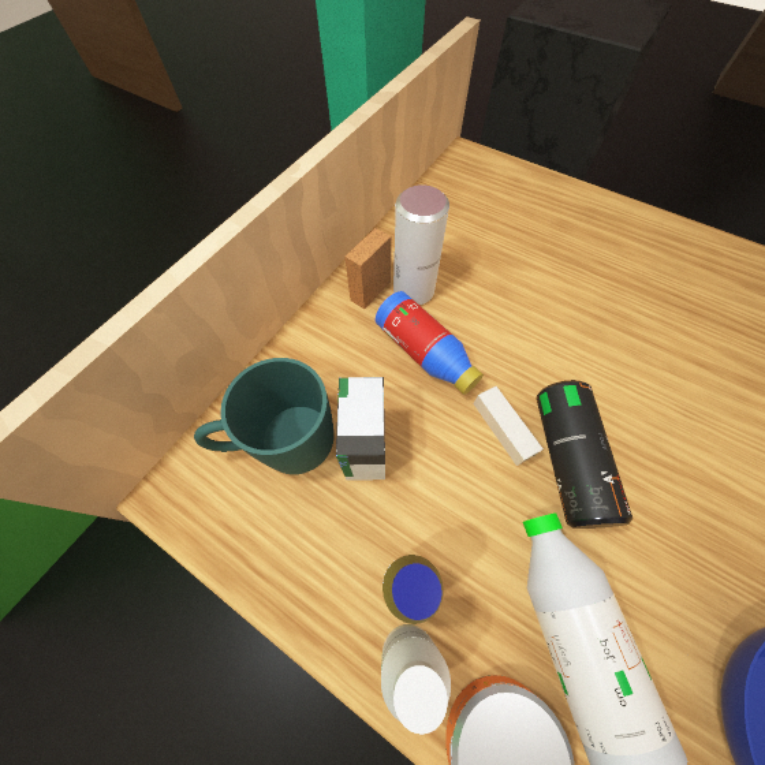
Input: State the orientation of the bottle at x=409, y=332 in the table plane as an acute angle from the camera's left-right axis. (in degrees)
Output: 49 deg
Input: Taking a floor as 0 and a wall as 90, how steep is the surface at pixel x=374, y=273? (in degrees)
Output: 90 deg
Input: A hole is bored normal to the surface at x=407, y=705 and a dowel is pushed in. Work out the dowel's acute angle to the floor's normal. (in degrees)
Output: 0 deg
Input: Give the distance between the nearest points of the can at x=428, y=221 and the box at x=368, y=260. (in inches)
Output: 0.3 inches
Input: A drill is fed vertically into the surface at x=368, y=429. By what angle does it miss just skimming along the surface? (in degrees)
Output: 90 deg
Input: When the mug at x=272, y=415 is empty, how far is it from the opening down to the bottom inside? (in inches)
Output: 3.6 inches
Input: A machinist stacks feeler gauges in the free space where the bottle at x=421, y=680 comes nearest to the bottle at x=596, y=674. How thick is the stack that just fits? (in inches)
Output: 3.3 inches
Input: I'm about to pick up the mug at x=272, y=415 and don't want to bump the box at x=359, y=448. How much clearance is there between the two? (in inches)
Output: 0.4 inches
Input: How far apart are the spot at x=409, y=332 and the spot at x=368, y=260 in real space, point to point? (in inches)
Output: 3.6 inches
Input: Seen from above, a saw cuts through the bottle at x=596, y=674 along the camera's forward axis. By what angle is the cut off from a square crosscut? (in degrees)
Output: 77 deg
